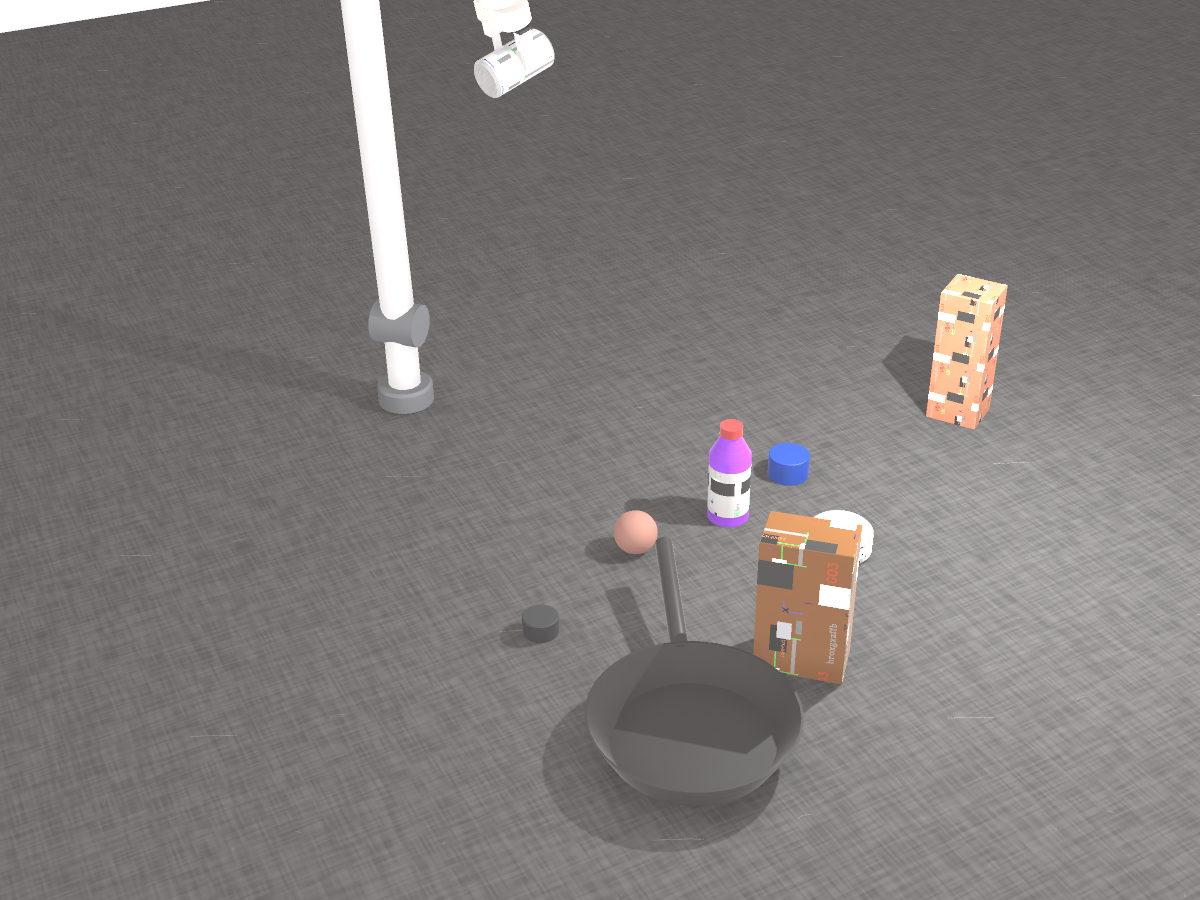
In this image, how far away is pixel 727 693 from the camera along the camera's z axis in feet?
5.843

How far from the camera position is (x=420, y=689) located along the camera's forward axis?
70.82 inches

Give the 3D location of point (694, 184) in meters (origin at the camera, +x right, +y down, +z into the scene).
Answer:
(0.183, -0.513, 2.998)

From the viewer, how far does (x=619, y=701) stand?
1.760 m

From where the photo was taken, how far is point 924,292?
2611 millimetres

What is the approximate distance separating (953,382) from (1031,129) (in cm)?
119.8

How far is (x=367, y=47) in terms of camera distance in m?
1.992

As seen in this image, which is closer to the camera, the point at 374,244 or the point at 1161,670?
the point at 1161,670

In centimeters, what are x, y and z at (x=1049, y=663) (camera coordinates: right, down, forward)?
(52.9, 25.1, 182.4)

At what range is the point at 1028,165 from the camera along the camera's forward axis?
10.024 ft

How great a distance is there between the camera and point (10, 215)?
114.77 inches

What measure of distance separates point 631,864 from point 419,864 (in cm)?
21.6

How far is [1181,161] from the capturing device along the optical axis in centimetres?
306.3

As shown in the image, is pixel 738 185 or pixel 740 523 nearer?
pixel 740 523

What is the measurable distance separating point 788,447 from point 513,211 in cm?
96.8

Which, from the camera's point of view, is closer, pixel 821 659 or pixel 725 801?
pixel 725 801

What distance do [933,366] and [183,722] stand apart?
1149 mm

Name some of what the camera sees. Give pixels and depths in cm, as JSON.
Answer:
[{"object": "ball", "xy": [635, 532], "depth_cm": 197.5}, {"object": "box", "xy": [966, 350], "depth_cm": 219.4}]
